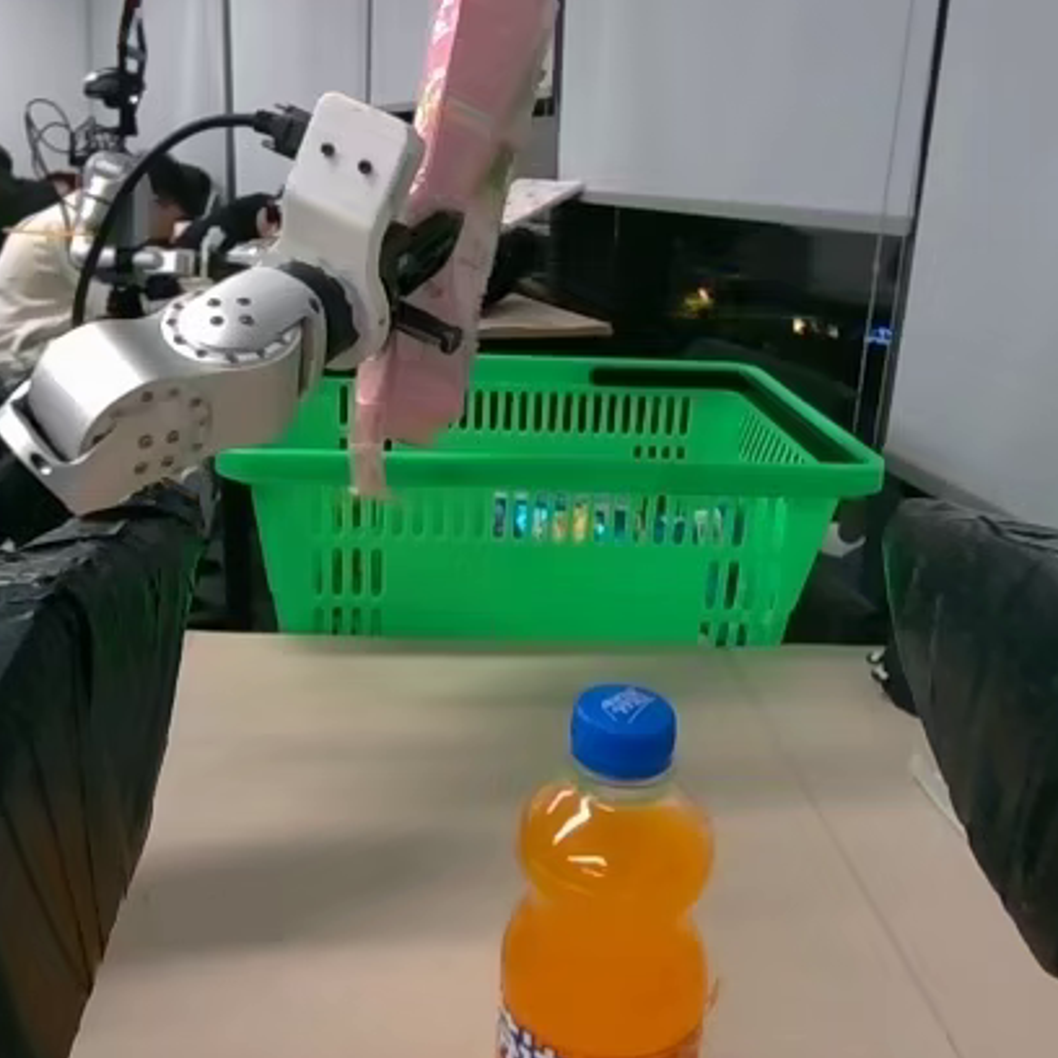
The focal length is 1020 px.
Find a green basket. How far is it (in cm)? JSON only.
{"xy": [608, 501], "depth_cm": 61.4}
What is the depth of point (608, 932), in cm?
27.3
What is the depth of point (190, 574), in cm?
9.8
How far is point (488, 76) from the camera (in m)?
0.46
